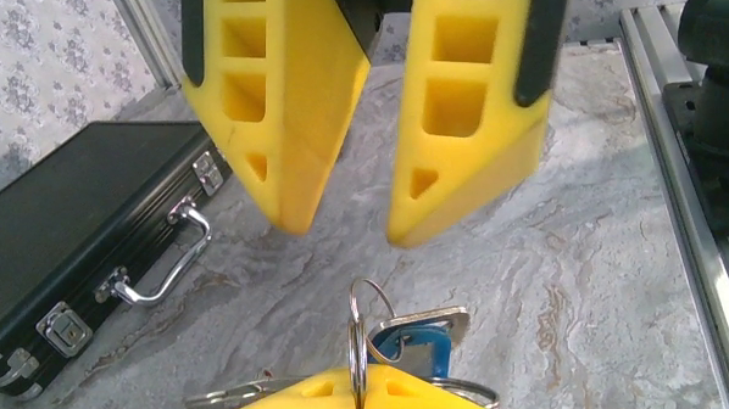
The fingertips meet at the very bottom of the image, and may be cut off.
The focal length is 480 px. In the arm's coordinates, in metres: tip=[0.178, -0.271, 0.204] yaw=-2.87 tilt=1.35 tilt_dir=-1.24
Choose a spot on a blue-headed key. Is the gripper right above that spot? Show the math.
Blue-headed key: at (415, 343)
Where the gripper would land: below the picture
Gap right in the picture ≈ 0.011 m
Gap up in the picture ≈ 0.018 m
Picture right, in the arm's axes = (cos(yaw), sin(yaw)) = (cos(-2.87), sin(-2.87)) = (-0.963, -0.268)
Picture up, in the arm's axes = (-sin(yaw), cos(yaw)) = (0.268, -0.963)
Move = gap right × picture right + gap up × picture up = 0.011 × (-0.963, -0.268) + 0.018 × (0.268, -0.963) = (-0.006, -0.020) m
Target = tip + move = (0.178, -0.271) + (-0.006, -0.020) = (0.172, -0.291) m
Distance to move = √((-0.006)² + (-0.020)²) = 0.021 m
Lined up (within 0.02 m)? 0.021 ≥ 0.02, so no
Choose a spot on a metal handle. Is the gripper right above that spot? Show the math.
Metal handle: at (163, 262)
Where the gripper would land: below the picture
Gap right in the picture ≈ -0.227 m
Gap up in the picture ≈ 0.268 m
Picture right, in the arm's axes = (cos(yaw), sin(yaw)) = (cos(-2.87), sin(-2.87)) = (-0.963, -0.268)
Picture up, in the arm's axes = (-sin(yaw), cos(yaw)) = (0.268, -0.963)
Move = gap right × picture right + gap up × picture up = -0.227 × (-0.963, -0.268) + 0.268 × (0.268, -0.963) = (0.290, -0.197) m
Target = tip + move = (0.178, -0.271) + (0.290, -0.197) = (0.468, -0.468) m
Distance to move = √(0.290² + (-0.197)²) = 0.351 m
Lined up (within 0.02 m)? 0.351 ≥ 0.02, so no
